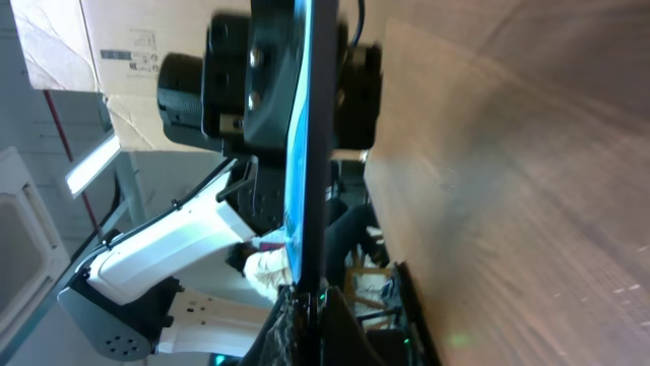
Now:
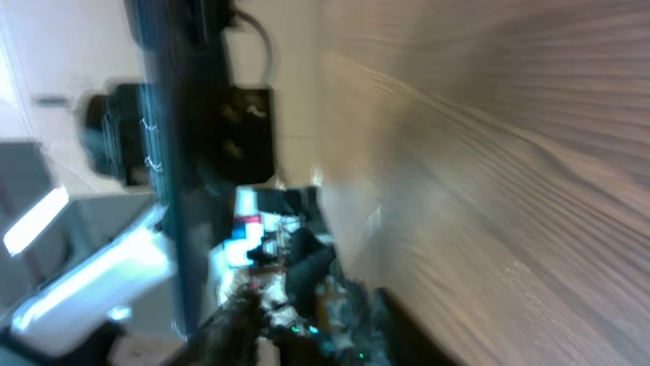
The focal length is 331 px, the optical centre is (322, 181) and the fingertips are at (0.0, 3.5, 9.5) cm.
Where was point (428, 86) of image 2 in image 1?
[526, 69]
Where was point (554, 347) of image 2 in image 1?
out of view
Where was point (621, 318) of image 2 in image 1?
out of view
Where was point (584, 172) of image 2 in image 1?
out of view
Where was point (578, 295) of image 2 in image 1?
out of view
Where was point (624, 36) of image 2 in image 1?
out of view
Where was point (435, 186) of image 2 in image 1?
[520, 181]
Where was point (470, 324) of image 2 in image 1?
[545, 332]
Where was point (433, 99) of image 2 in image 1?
[531, 82]
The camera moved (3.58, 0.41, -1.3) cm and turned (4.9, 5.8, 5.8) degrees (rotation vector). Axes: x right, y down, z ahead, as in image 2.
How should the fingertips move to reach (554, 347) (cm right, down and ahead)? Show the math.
Same point in image 1: out of view, so can't triangulate
Estimated depth: about 19.4 cm
Right of the camera: about 13.8 cm
Down from the camera: about 9.9 cm
Offset = (right, down, depth) - fingertips = (13.8, 9.9, 19.4) - (0.0, 3.5, 9.5) = (13.8, 6.4, 9.9) cm
If I closed now, would that point be between the fingertips? no
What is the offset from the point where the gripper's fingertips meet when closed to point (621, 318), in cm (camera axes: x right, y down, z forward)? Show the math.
Same point in image 1: out of view, so can't triangulate
Estimated depth: about 15.8 cm
Right of the camera: about 14.5 cm
Down from the camera: about 6.6 cm
Offset = (right, down, depth) - fingertips = (14.5, 6.6, 15.8) - (0.0, 3.5, 9.5) = (14.5, 3.1, 6.3) cm
If I closed now, would that point be between the fingertips? no
